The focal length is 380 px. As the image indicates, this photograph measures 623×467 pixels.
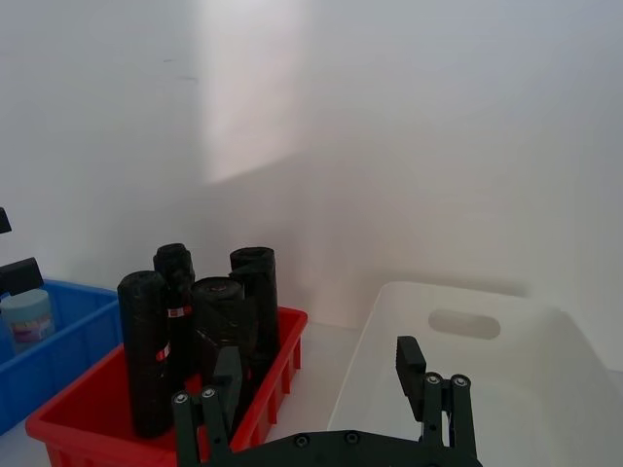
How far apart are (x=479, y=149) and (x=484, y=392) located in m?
0.282

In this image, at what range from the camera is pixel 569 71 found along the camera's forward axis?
1.298 ft

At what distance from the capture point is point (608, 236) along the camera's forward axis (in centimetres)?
43.6

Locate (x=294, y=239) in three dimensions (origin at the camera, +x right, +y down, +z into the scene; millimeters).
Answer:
(-23, 8, 557)

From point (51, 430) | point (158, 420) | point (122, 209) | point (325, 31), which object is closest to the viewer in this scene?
point (51, 430)

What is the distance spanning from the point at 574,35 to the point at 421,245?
276 mm

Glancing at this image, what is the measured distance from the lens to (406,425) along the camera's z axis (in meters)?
0.396

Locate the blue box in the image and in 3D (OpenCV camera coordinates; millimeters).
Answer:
(68, 335), at (-273, 114, 428)

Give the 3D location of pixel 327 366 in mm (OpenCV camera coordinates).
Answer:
(22, 170, 491)

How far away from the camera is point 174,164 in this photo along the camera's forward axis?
575mm

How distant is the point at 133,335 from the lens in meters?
0.340

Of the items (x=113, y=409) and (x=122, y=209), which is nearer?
(x=113, y=409)

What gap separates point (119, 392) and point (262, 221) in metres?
0.280

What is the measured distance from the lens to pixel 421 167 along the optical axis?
1.559ft

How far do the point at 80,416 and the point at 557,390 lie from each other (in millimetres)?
457

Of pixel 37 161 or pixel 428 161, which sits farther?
pixel 37 161

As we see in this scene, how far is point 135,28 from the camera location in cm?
52.8

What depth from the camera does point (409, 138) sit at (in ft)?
1.536
